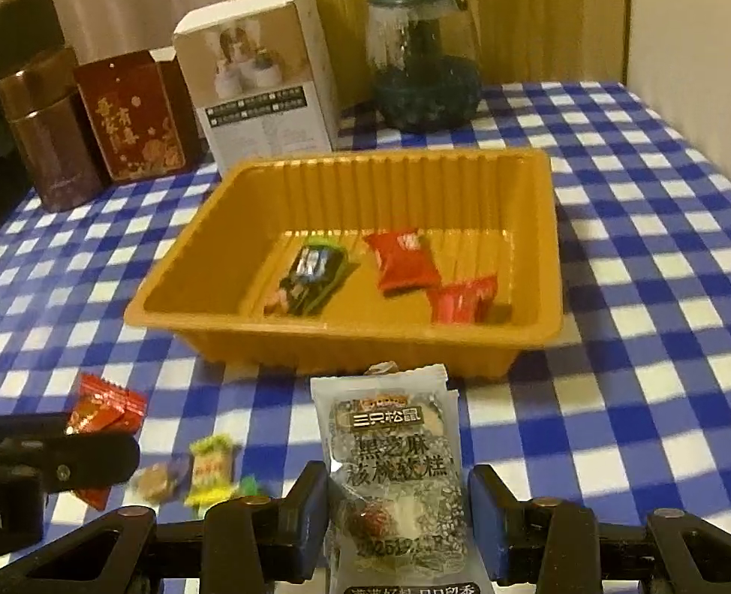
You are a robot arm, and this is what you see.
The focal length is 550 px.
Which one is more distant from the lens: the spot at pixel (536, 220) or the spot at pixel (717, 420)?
spot at pixel (536, 220)

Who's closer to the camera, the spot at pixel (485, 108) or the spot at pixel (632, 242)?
spot at pixel (632, 242)

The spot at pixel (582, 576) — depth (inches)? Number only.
2.6

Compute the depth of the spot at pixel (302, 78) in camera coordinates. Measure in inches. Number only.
21.4

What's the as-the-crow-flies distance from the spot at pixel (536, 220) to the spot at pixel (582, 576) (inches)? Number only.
12.4

